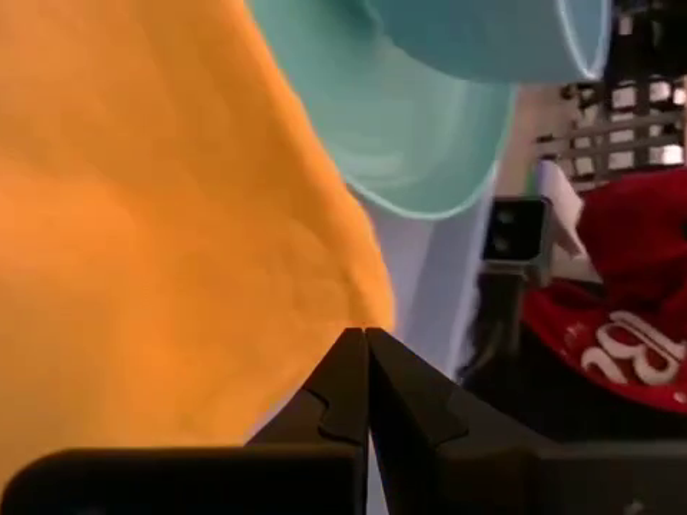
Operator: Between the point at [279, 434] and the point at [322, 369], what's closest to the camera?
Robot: point at [279, 434]
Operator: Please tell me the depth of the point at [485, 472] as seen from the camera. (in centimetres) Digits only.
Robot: 4.6
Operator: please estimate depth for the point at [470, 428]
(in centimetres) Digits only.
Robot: 6.2
